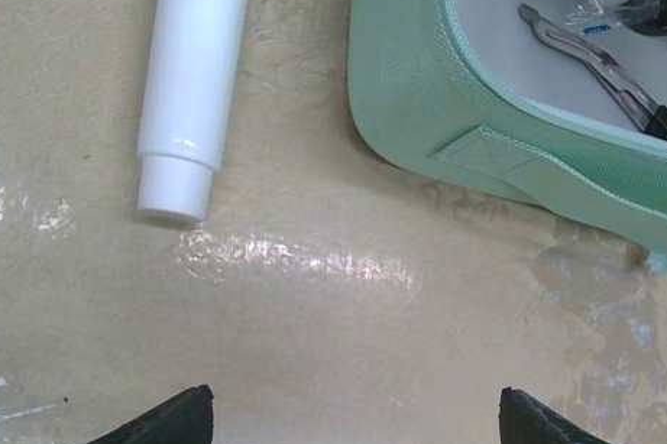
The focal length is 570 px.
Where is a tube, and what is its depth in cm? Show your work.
Position in the image: (193, 86)
Edge pixels: (147, 78), (231, 90)
Size in pixels = sqrt((231 - 147)^2 + (90 - 78)^2) = 85 px
Actual size: about 3.0 cm
Depth = focal length * actual size / size in pixels = 570 * 3.0 / 85 = 20.1 cm
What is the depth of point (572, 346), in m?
0.319
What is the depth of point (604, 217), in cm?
25.5
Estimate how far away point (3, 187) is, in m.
0.208
